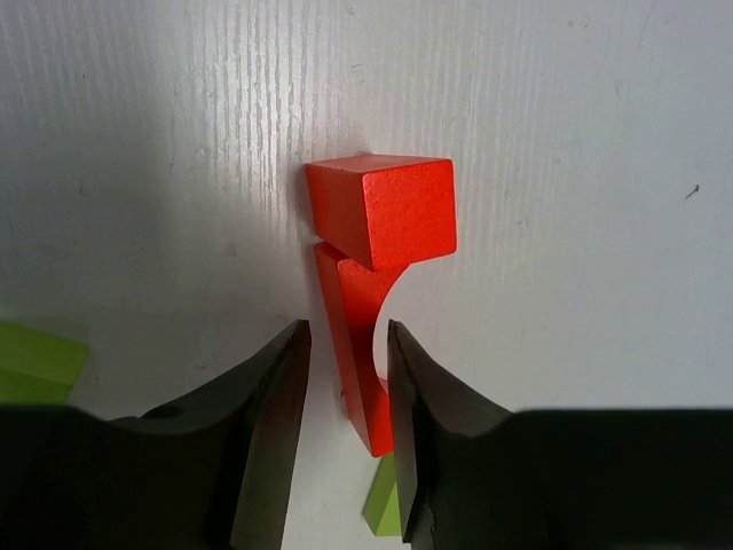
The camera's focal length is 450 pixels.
Between the surface at x=69, y=422 and the surface at x=585, y=128, the more distant from the lens is the surface at x=585, y=128.
The segment joining the surface at x=616, y=186 and the surface at x=352, y=166 has a length of 14.3 centimeters.
From where the picture was taken, the surface at x=352, y=166 is about 11.7 centimeters away.
The camera sees the surface at x=417, y=280 at a depth of 17.4 centimeters.
Straight-line distance, the surface at x=417, y=280 to the surface at x=585, y=128: 9.5 centimeters.
The z-distance from the camera to the surface at x=143, y=461 is 4.7 centimeters.
In this image, the depth of the surface at x=616, y=186 is roughly 20.0 centimeters.
In the real scene, the surface at x=361, y=204 and the surface at x=143, y=461 are separated by 7.4 centimeters, point to point.
